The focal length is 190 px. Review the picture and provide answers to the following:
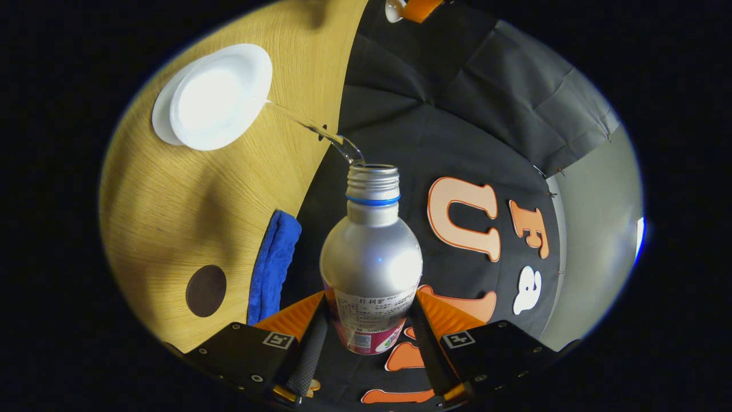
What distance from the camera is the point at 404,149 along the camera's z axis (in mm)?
590

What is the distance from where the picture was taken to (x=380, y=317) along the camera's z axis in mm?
90

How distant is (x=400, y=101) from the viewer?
633mm

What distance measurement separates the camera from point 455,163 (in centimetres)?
59.8

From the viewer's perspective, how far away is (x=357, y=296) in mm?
83

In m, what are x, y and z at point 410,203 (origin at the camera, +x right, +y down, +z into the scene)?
(0.125, -0.023, 0.517)

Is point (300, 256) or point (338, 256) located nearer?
point (338, 256)

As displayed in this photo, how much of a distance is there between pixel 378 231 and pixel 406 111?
73.4 cm

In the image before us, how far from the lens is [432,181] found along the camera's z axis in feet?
1.809

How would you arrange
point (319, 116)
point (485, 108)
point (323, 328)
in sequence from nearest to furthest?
1. point (323, 328)
2. point (319, 116)
3. point (485, 108)

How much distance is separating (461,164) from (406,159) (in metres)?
0.223

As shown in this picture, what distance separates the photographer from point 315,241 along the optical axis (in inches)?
17.91

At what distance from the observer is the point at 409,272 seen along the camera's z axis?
8.6 centimetres

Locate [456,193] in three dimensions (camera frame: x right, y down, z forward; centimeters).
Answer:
(28.4, -6.3, 53.9)

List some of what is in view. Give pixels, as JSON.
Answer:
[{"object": "tilted water bottle", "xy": [372, 269]}]

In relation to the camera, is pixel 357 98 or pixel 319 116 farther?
pixel 357 98

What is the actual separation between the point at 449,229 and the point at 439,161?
0.284m

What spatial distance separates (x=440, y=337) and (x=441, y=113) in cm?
85.3
